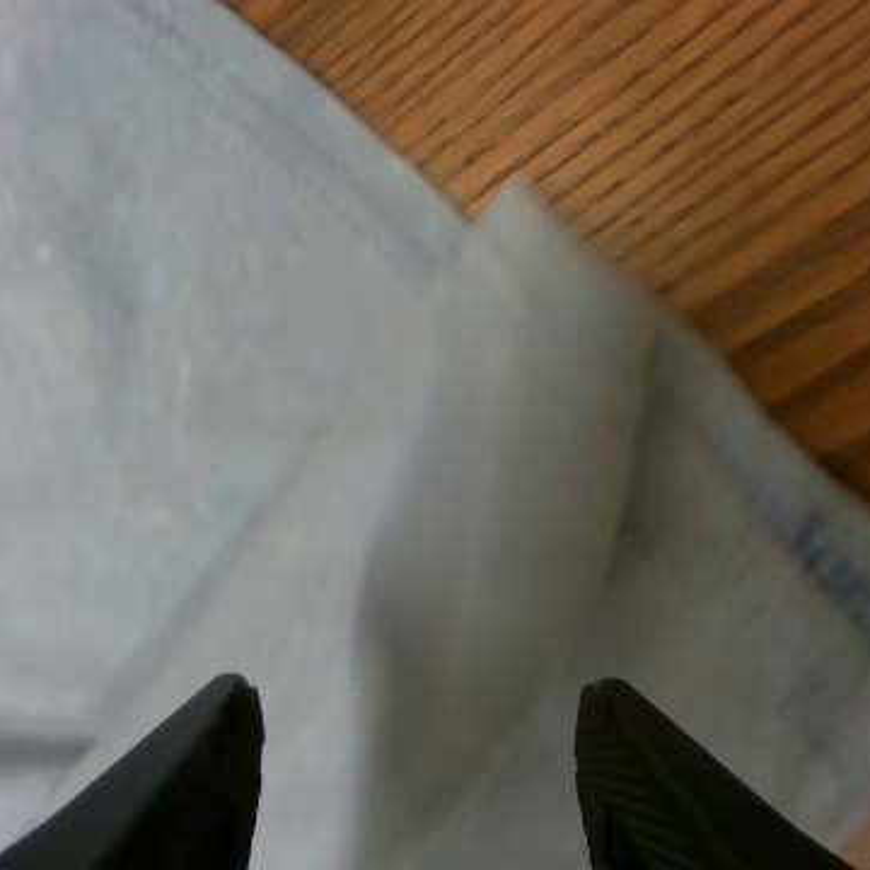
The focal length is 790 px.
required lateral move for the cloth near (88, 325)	left
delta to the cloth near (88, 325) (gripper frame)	0.065 m to the left, 0.026 m up, 0.077 m forward
